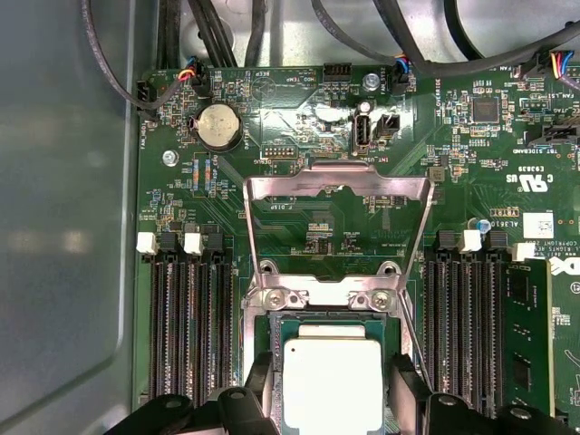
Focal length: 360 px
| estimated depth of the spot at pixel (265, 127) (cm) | 16.9 |
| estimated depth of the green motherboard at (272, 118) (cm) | 16.9 |
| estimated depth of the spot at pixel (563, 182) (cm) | 15.9 |
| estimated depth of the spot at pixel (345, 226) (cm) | 16.4 |
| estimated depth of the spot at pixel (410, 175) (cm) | 16.3 |
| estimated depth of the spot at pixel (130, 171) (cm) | 16.8 |
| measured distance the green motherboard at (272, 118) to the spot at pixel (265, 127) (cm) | 0.5 |
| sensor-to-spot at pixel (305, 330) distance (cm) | 15.6 |
